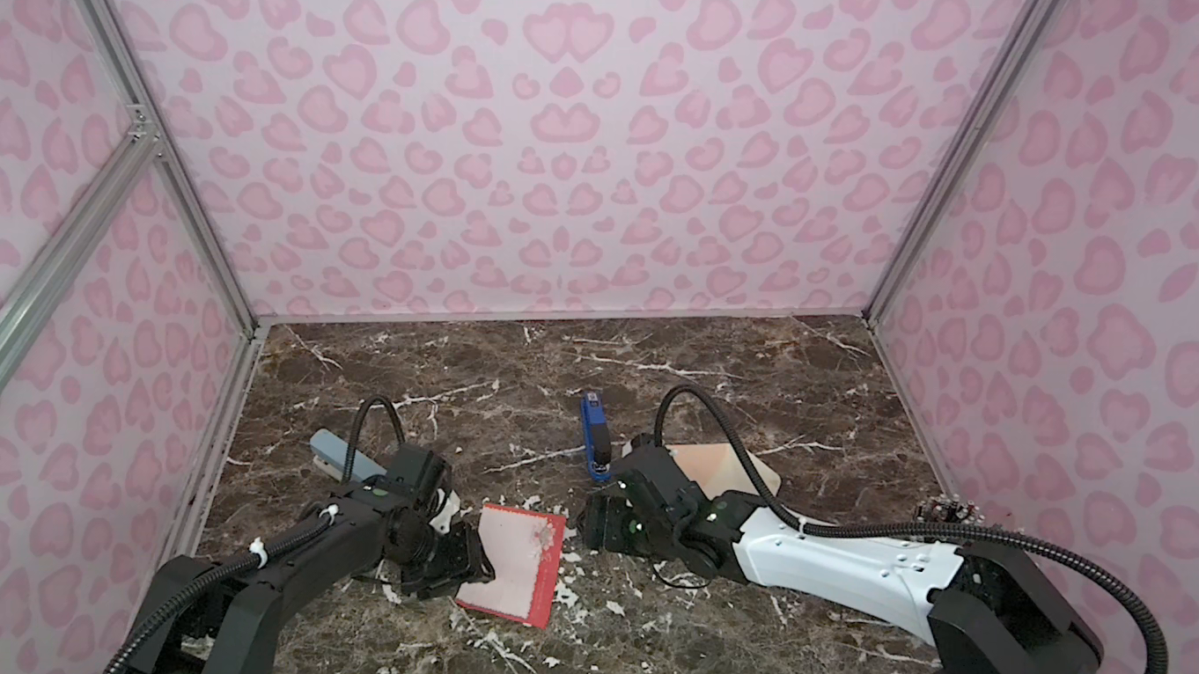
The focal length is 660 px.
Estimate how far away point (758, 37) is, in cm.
89.1
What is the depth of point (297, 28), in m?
0.877
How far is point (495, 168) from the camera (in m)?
1.039
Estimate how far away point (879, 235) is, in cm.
113.5
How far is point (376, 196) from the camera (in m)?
1.074
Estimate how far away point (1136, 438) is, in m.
0.756
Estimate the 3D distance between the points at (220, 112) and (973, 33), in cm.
105.1
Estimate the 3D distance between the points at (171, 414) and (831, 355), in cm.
111.8
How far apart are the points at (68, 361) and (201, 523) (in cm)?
30.1
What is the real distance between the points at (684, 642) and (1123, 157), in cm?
78.1
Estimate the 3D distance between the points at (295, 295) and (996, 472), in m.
1.194
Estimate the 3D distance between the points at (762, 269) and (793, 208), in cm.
13.2
